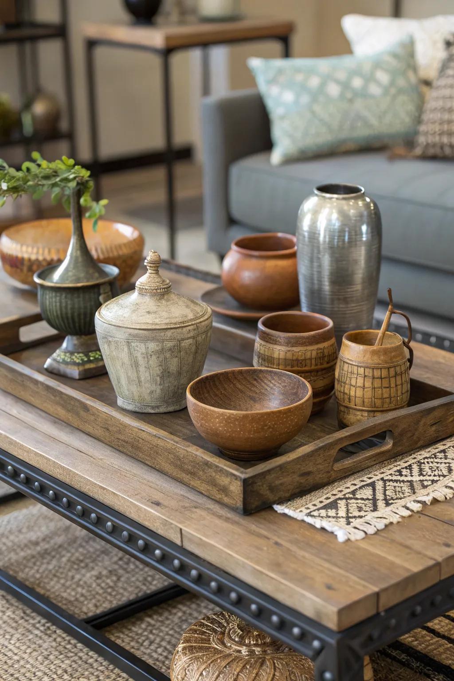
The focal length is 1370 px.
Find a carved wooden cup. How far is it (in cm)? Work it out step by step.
Pixel: (299, 350)
Edges: (265, 315), (334, 389)
Size in pixels = √((334 − 265)² + (389 − 315)²) = 101 px
True size ≈ 14.4 cm
Distance from the camera = focal length × true size ÷ size in pixels = 1370 × 14.4 ÷ 101 = 195.3 cm
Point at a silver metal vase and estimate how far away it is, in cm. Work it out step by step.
Pixel: (339, 255)
Edges: (335, 184), (339, 342)
Size in pixels = √((339 − 335)² + (342 − 184)²) = 158 px
True size ≈ 24.6 cm
Distance from the camera = focal length × true size ÷ size in pixels = 1370 × 24.6 ÷ 158 = 213.3 cm
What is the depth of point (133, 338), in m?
1.883
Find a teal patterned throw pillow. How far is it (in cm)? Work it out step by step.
Pixel: (339, 102)
Edges: (267, 109), (419, 92)
Size in pixels = √((419 − 267)² + (109 − 92)²) = 153 px
True size ≈ 39.9 cm
Distance from the camera = focal length × true size ÷ size in pixels = 1370 × 39.9 ÷ 153 = 357.3 cm
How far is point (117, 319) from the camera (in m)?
1.899
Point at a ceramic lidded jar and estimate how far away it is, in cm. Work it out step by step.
Pixel: (153, 342)
Edges: (152, 411), (154, 252)
Size in pixels = √((154 − 152)² + (411 − 252)²) = 159 px
True size ≈ 22.2 cm
Distance from the camera = focal length × true size ÷ size in pixels = 1370 × 22.2 ÷ 159 = 191.3 cm
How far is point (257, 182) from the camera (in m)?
3.591
